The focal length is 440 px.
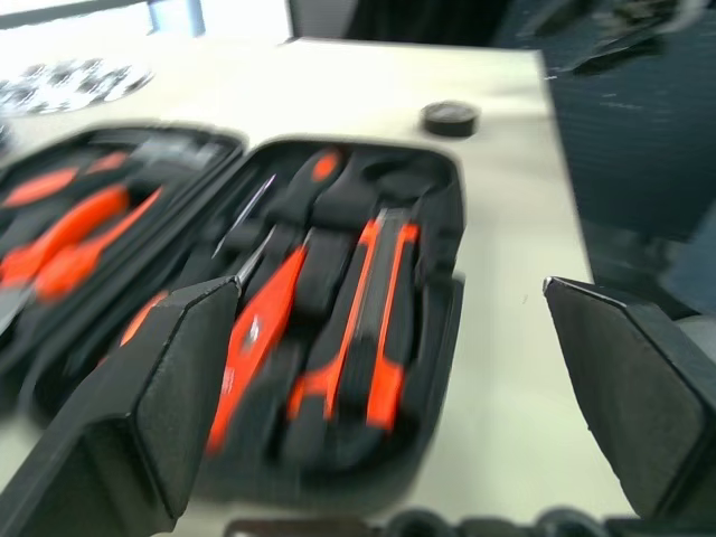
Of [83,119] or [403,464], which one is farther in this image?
[83,119]

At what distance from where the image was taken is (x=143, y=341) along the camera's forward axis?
0.228 feet

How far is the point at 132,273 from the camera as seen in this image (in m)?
0.199

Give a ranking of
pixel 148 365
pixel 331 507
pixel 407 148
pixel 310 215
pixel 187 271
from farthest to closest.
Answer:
pixel 407 148
pixel 310 215
pixel 187 271
pixel 331 507
pixel 148 365

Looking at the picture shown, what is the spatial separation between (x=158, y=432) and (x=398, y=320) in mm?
129

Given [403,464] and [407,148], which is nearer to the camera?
[403,464]

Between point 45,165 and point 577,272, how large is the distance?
0.342 m

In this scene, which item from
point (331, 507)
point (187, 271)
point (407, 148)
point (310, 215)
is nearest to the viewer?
point (331, 507)

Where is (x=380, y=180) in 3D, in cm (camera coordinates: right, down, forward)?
(1.6, -5.9, 29.0)

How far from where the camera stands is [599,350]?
0.265 ft

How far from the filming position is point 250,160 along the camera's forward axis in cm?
30.0

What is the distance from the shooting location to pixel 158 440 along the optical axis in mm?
63

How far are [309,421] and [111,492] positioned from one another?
0.325ft

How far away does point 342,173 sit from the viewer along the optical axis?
288mm

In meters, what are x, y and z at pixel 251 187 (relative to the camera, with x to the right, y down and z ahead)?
(-0.068, -0.054, 0.287)

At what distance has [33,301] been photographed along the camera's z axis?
19.0cm

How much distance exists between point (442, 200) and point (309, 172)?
88 millimetres

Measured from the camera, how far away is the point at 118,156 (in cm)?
30.8

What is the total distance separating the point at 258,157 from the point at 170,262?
12.3cm

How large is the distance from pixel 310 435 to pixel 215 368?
0.075 meters

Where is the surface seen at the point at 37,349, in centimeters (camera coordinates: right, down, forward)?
(-11.9, 3.0, 16.5)

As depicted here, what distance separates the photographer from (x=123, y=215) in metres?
0.257

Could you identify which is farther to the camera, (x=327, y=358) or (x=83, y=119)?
(x=83, y=119)
